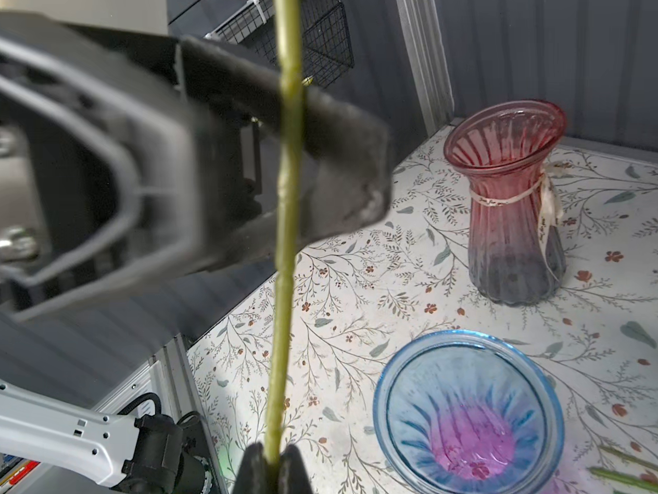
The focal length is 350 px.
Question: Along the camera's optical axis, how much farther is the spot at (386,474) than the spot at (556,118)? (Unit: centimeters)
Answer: 5cm

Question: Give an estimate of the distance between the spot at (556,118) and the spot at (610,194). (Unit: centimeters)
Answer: 26cm

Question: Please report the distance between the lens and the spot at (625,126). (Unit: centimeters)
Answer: 59cm

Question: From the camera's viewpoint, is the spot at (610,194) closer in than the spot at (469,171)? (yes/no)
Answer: No

